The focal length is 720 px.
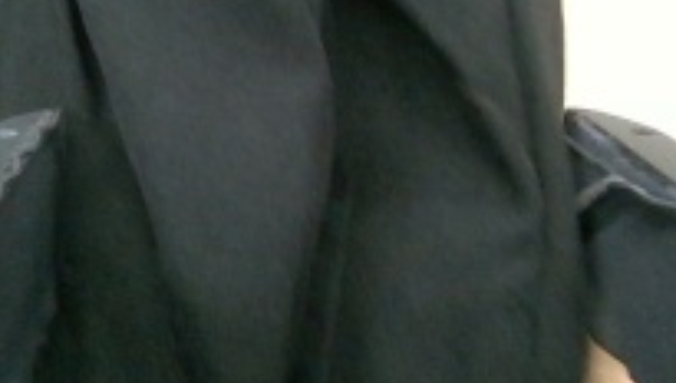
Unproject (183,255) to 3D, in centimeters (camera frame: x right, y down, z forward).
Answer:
(-2.0, 0.8, 8.9)

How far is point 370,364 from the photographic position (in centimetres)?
9.0

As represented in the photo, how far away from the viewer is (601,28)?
0.124 meters

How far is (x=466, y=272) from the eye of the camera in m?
0.091

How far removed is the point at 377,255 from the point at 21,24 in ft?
0.236

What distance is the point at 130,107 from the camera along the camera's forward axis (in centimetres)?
9.5

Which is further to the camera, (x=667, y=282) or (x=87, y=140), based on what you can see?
(x=87, y=140)

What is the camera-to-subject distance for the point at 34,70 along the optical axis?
110mm

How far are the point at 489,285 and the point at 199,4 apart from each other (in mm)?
54

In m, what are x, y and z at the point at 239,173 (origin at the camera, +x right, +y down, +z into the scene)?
(-0.013, -0.002, 0.092)

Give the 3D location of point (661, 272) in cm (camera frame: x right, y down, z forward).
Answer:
(3.3, 0.8, 8.0)

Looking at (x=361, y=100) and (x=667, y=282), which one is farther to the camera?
(x=361, y=100)

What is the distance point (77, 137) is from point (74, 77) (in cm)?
1.1

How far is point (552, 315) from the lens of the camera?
90 millimetres

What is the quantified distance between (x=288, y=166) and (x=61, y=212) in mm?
33

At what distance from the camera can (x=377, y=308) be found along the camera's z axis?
0.301ft

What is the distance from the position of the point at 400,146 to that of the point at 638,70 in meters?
0.047

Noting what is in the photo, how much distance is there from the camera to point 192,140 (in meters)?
0.093

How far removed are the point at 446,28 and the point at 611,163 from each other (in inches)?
1.08

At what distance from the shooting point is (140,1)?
0.102 metres
